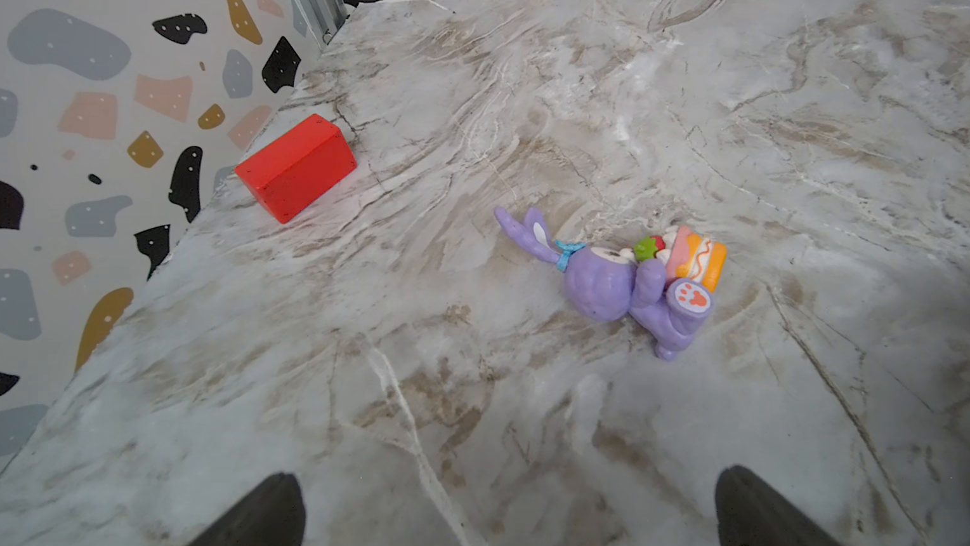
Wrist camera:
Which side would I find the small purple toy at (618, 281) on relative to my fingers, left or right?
Right

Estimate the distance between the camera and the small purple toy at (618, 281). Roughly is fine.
About 6 in

